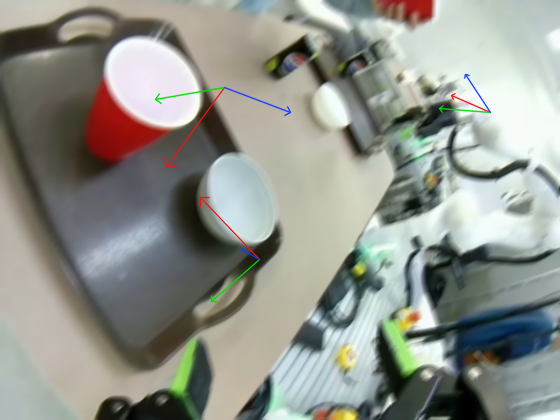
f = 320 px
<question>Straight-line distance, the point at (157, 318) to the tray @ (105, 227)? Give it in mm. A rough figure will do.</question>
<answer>105</answer>
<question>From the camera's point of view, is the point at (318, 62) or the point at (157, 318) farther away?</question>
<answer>point at (318, 62)</answer>
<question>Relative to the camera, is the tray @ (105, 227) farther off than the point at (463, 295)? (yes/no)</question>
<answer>no</answer>
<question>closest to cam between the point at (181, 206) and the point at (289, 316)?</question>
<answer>point at (181, 206)</answer>
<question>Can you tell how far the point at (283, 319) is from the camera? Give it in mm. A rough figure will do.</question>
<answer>442</answer>
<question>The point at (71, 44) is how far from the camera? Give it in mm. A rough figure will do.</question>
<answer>278</answer>
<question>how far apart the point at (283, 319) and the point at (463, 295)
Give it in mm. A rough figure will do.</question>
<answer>3175</answer>
